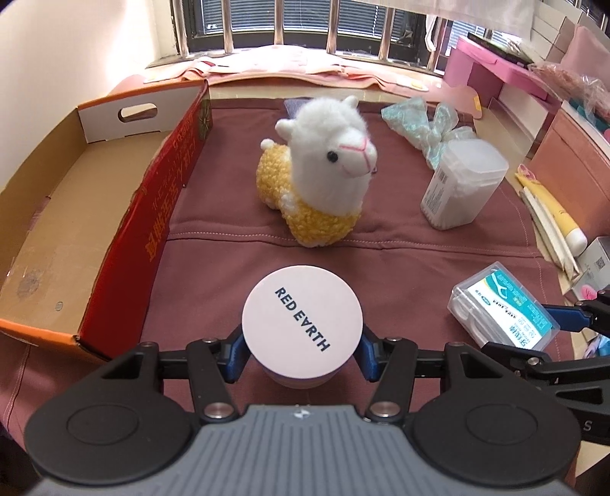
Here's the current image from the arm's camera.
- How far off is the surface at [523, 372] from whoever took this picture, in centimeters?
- ~10.9 cm
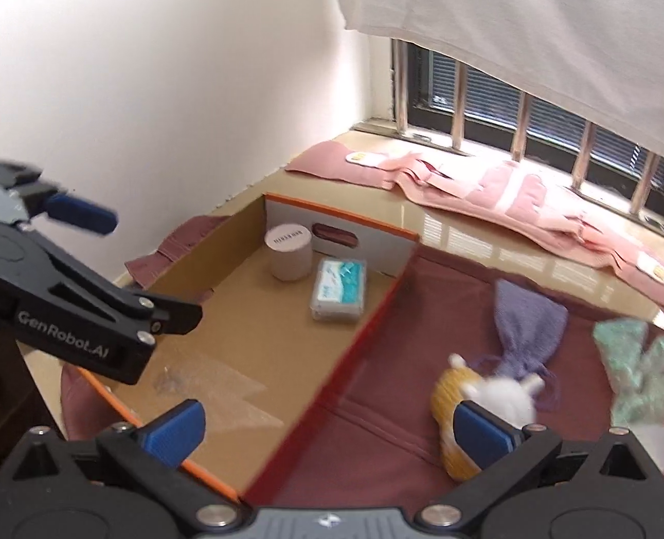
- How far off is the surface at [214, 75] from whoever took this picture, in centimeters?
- ~52.4 cm
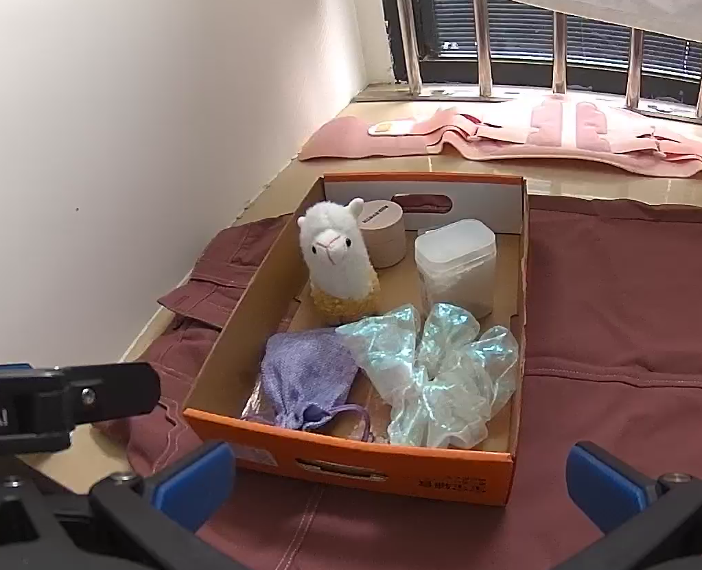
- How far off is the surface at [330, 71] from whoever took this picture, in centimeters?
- ~85.2 cm
